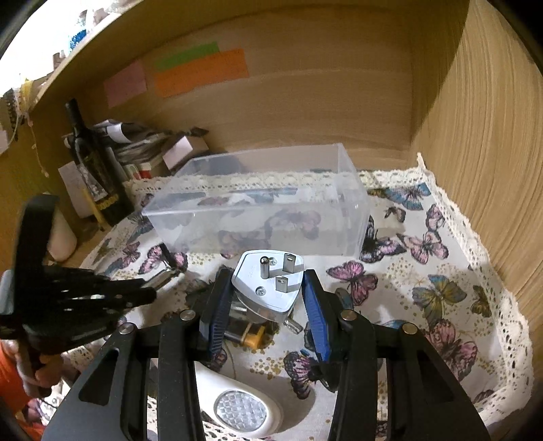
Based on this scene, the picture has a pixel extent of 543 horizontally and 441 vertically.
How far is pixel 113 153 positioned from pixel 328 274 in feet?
1.402

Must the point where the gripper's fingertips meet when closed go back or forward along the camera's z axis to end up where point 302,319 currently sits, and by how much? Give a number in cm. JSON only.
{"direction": "forward", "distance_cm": 4.7}

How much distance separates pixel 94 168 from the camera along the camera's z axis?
28.5cm

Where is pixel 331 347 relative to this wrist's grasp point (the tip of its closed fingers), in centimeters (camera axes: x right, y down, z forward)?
(2.2, 0.6, -6.7)

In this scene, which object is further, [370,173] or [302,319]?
[370,173]

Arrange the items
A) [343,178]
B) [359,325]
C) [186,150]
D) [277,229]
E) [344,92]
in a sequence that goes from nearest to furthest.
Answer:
1. [359,325]
2. [277,229]
3. [343,178]
4. [344,92]
5. [186,150]

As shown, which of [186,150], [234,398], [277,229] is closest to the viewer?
[234,398]

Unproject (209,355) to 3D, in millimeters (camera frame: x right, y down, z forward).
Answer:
(-21, 47, 64)

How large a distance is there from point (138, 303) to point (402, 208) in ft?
1.169

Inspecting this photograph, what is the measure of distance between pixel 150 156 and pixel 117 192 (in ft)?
0.331

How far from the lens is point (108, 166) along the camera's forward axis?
0.317 meters

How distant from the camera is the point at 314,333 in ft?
0.272

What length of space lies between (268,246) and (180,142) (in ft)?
0.902

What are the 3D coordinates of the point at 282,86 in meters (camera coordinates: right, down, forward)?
(0.030, -0.252, 0.321)

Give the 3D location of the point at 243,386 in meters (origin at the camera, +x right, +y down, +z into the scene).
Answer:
(-0.015, 0.109, 0.111)

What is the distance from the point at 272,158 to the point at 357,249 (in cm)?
19.5

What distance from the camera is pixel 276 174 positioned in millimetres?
361

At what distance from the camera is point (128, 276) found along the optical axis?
0.240m

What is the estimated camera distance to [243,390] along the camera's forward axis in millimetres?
105

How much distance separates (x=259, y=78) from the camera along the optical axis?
0.317 metres

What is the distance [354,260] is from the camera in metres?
0.218

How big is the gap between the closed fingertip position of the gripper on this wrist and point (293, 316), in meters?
0.073

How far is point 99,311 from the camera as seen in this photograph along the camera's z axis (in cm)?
11.3

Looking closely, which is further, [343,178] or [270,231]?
[343,178]

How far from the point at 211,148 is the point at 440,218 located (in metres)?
0.448

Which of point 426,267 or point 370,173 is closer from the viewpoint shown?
point 426,267

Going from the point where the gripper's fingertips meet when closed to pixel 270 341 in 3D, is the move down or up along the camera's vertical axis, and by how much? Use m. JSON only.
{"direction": "down", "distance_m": 0.064}
